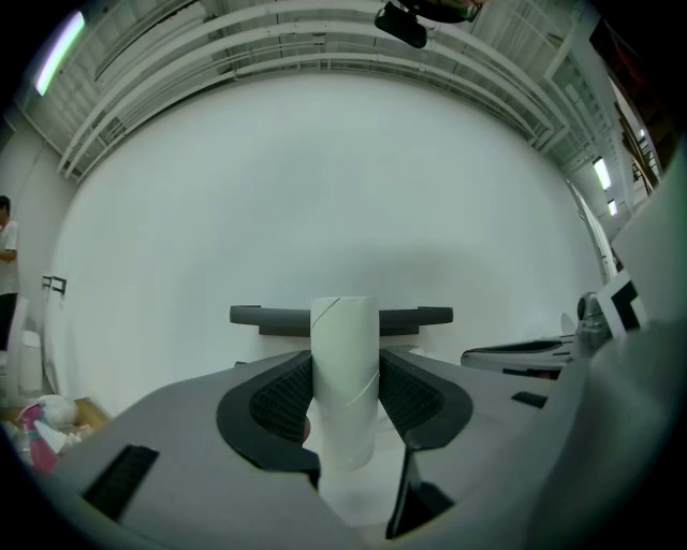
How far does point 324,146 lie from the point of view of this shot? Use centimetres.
37.7 centimetres
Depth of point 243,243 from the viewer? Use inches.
11.5 inches
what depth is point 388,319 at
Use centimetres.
17.9 centimetres
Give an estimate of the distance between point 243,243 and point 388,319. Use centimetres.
30.1 centimetres
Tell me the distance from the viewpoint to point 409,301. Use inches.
11.2 inches
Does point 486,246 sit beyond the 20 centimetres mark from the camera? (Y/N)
Y
